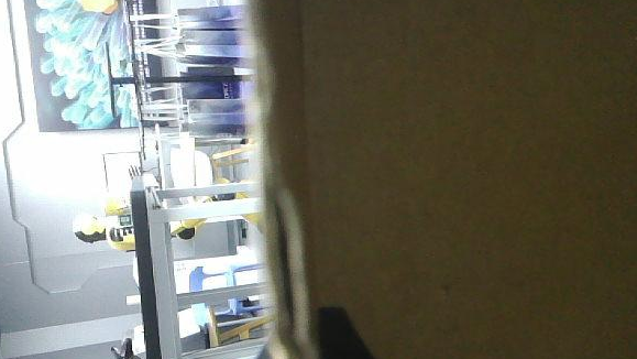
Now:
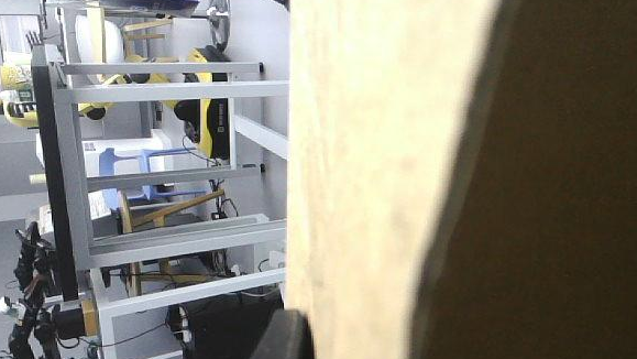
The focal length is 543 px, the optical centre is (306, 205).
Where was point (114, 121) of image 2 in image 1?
[204, 241]
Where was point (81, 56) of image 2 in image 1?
[175, 182]
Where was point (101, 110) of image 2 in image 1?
[191, 230]
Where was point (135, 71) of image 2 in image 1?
[222, 191]
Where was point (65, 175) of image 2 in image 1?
[157, 289]
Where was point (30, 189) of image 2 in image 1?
[126, 311]
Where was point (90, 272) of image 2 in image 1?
out of view
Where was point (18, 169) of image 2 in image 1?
[116, 291]
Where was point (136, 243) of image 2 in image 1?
[223, 356]
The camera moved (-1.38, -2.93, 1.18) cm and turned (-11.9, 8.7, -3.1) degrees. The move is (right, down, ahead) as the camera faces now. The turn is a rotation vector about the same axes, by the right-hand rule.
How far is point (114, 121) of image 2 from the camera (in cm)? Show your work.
Match in image 1: (204, 241)
Lens distortion: small
Corrected for the turn = (204, 241) rotated by (11.9, -8.7, 3.1) degrees = (115, 118)
Disparity in y = 118 − 121 = -3 px, too small to triangulate
Depth ≈ 478.2 cm
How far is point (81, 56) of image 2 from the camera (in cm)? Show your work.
Match in image 1: (175, 182)
Lens distortion: small
Corrected for the turn = (175, 182) rotated by (11.9, -8.7, 3.1) degrees = (82, 52)
Disparity in y = 52 − 56 = -4 px, too small to triangulate
Depth ≈ 348.1 cm
